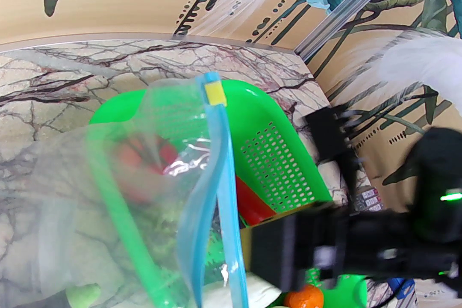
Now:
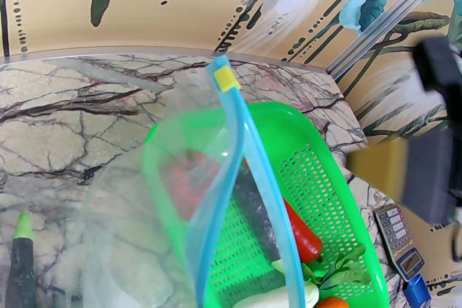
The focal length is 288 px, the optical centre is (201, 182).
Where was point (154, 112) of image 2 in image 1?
[105, 97]
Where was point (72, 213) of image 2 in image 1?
[21, 203]
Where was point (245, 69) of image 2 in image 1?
[205, 51]
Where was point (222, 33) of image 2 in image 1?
[180, 16]
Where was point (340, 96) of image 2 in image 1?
[310, 76]
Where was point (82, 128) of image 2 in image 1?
[32, 117]
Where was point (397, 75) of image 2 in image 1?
[370, 54]
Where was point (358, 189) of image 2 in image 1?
[329, 171]
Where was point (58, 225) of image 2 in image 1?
[8, 216]
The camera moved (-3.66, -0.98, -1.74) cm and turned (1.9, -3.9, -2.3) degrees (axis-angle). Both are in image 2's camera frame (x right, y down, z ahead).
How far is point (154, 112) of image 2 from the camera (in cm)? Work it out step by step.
Match in image 1: (105, 97)
Lens distortion: too large to triangulate
Depth ≈ 40.1 cm
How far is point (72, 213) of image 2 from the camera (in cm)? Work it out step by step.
Match in image 1: (21, 203)
Lens distortion: too large to triangulate
Depth ≈ 30.0 cm
